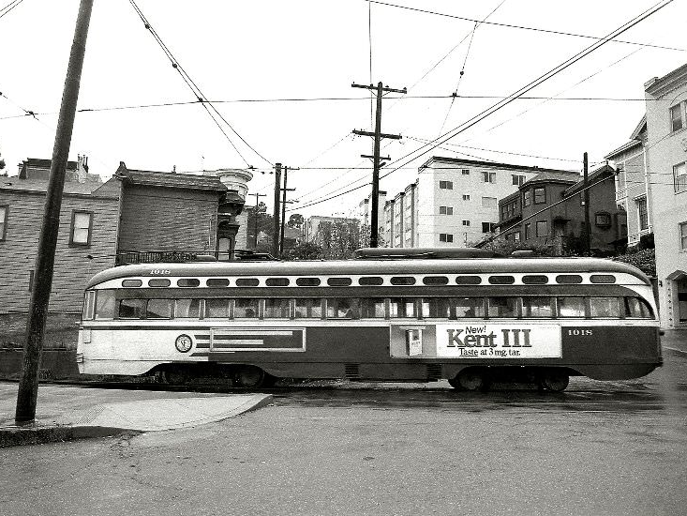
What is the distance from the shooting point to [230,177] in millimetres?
46966

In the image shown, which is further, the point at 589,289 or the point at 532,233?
the point at 532,233

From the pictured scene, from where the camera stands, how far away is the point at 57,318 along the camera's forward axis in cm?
2569

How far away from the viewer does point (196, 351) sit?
14.7 metres

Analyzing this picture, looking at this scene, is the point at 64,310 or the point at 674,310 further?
the point at 64,310

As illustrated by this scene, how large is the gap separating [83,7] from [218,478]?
7798 millimetres

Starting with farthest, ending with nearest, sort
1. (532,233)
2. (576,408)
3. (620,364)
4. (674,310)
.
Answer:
(532,233), (620,364), (576,408), (674,310)

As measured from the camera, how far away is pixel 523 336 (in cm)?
1374

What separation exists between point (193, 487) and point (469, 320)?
31.0 feet

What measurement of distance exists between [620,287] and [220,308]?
32.0 ft

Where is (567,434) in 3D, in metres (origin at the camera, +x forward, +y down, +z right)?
(7.86, 2.38, 3.01)

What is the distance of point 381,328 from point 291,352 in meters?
2.31

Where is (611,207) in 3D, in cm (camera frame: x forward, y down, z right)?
(3386, -290, 1552)

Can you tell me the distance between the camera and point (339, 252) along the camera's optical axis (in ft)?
155

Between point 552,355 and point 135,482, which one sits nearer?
point 135,482

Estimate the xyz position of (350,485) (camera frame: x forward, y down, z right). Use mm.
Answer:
(5657, 2205, 73)

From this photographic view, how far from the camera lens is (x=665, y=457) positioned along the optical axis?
6424mm

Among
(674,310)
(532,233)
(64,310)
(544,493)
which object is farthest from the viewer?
(532,233)

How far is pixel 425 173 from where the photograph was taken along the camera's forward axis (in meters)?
60.5

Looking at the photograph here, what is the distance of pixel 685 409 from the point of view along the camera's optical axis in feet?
14.5

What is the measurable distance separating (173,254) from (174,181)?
5793 millimetres

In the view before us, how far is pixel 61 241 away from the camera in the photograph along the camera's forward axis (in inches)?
1105

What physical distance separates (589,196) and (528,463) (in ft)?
117
